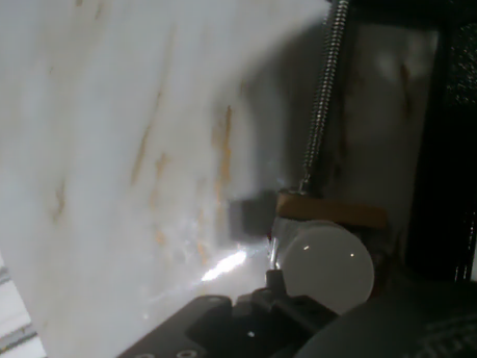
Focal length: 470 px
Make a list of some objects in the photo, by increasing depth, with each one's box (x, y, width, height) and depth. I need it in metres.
1. white round cap: [277, 221, 97, 93]; 0.237 m
2. brown wooden block: [276, 191, 112, 39]; 0.320 m

